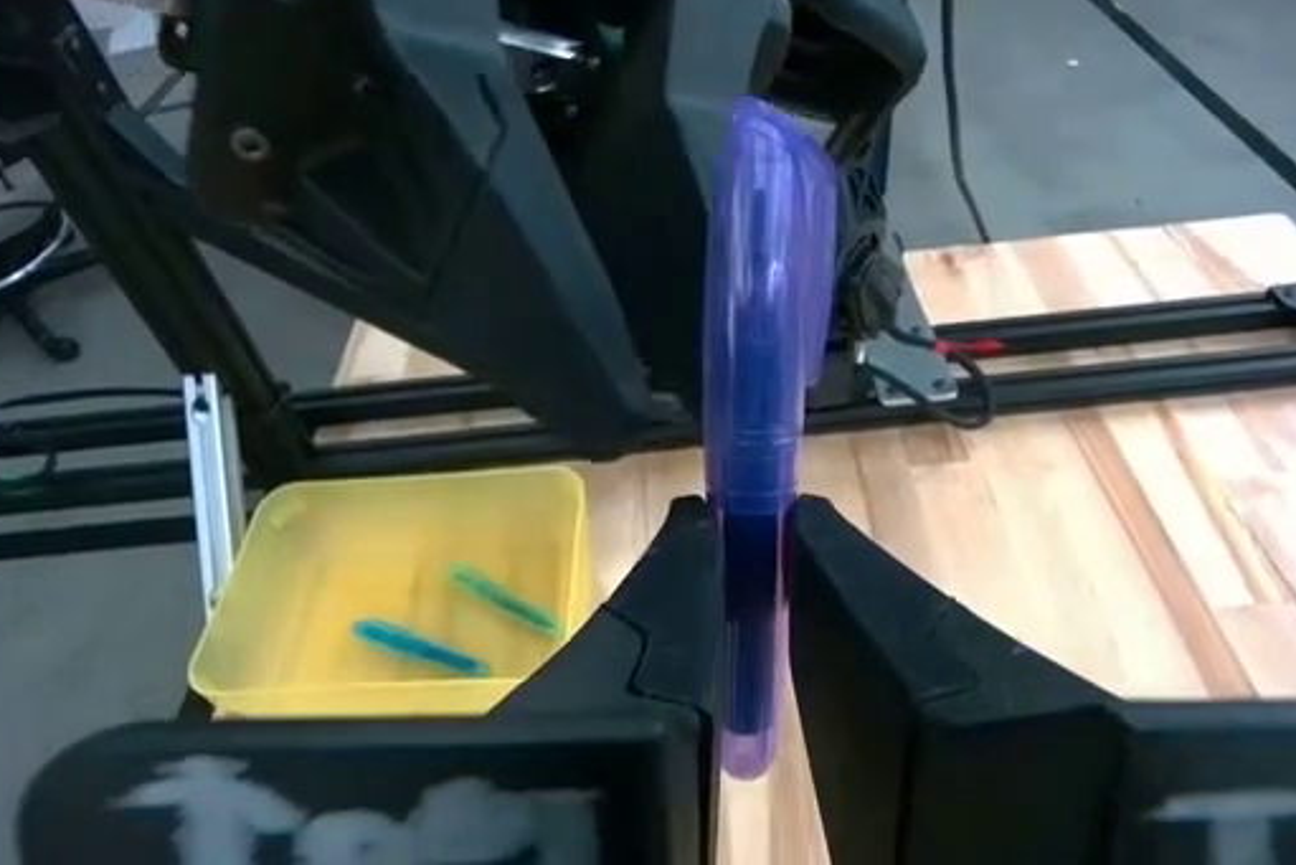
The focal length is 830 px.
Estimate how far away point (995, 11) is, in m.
3.036
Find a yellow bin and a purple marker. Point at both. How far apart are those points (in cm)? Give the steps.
Yellow bin: pixel (351, 551), depth ≈ 50.0 cm
Purple marker: pixel (769, 282), depth ≈ 8.9 cm
Difference across the image ≈ 23.6 cm
Depth difference = 50.0 - 8.9 = 41.1 cm
Straight-line distance = √(difference across the image² + depth difference²) = √(23.6² + 41.1²) = 47.4 cm
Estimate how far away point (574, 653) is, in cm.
6.7
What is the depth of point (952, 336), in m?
0.575
